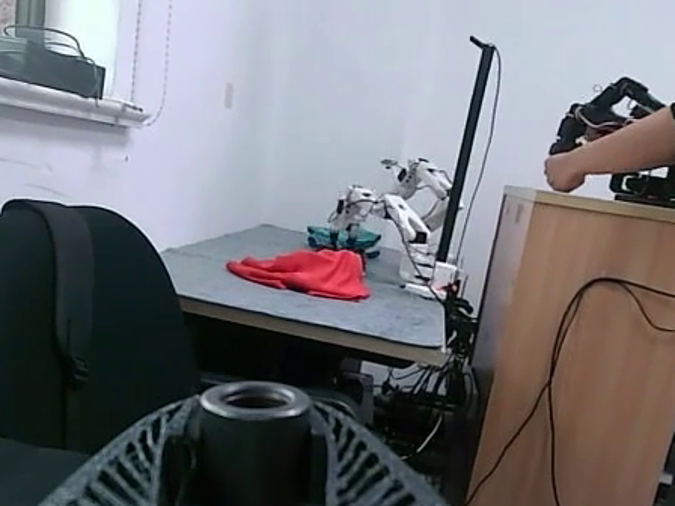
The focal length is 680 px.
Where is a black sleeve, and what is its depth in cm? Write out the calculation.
Pixel: (250, 478)
Edges: (196, 496), (309, 496)
Apparent size = 309 - 196 = 113 px
Real size: about 2.1 cm
Depth = focal length * real size / apparent size = 680 * 2.1 / 113 = 12.6 cm
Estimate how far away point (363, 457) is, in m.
0.114
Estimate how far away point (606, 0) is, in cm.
167.4
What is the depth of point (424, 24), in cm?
178.7
